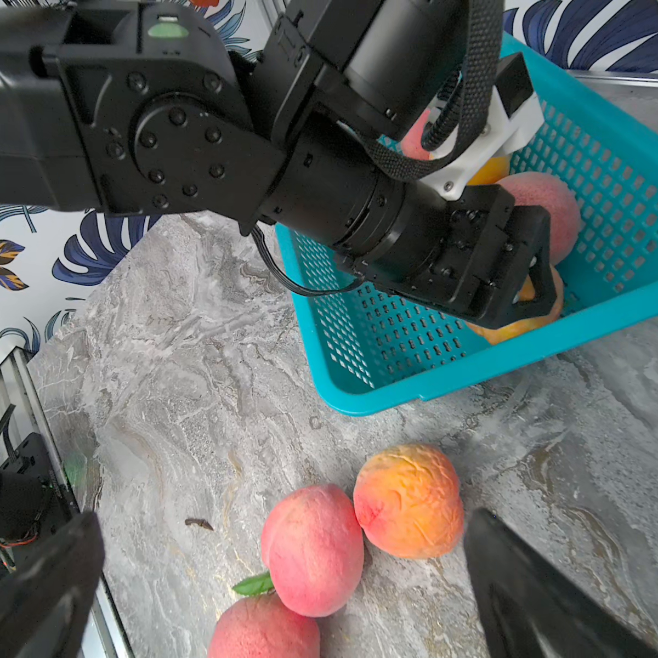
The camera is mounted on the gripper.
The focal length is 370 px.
Prompt: Where along the depth axis is the orange-blushed peach at column 410, row 501, counting from the camera?
A: 0.505 m B: 0.109 m C: 0.234 m
Response: C

Prompt: Is the orange-blushed peach at column 410, row 501 leftward or rightward of the gripper?
A: left B: right
Response: B

